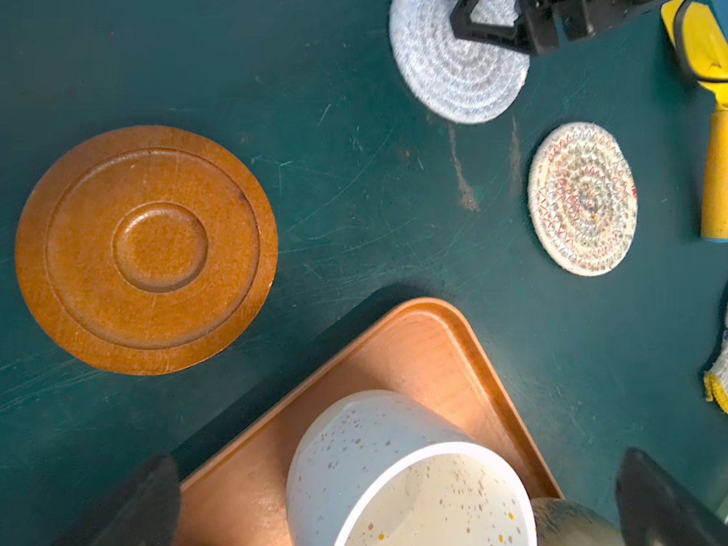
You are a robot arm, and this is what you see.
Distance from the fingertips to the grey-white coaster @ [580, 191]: 27 centimetres.
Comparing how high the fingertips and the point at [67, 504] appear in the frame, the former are higher.
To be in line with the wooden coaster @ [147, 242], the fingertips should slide 11 centimetres left.
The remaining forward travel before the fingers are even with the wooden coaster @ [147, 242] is 12 centimetres.
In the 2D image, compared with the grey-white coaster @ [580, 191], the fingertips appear lower.
